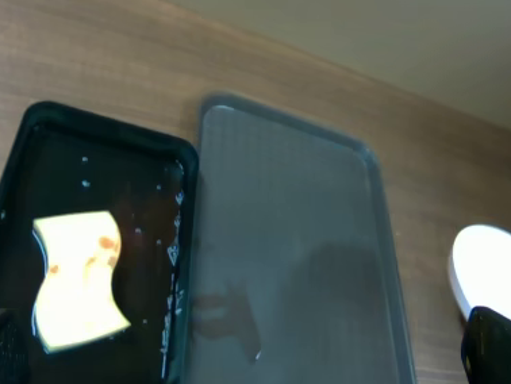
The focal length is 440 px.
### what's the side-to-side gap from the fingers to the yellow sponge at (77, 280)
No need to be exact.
With respect to the gripper tips, the lateral displacement of the yellow sponge at (77, 280) is 0.15 meters left.

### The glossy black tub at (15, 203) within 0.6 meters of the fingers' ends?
Yep.

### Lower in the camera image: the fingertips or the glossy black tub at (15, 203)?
The fingertips are lower in the camera image.

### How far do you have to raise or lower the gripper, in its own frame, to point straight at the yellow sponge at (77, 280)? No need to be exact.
In the gripper's own frame, the vertical correction needed to align with the yellow sponge at (77, 280) is 0.18 meters down.

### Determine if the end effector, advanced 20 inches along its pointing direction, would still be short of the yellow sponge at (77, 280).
Nope.

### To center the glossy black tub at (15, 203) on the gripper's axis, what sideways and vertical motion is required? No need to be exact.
The alignment correction needed for the glossy black tub at (15, 203) in the end effector's frame is 0.22 meters left and 0.13 meters down.

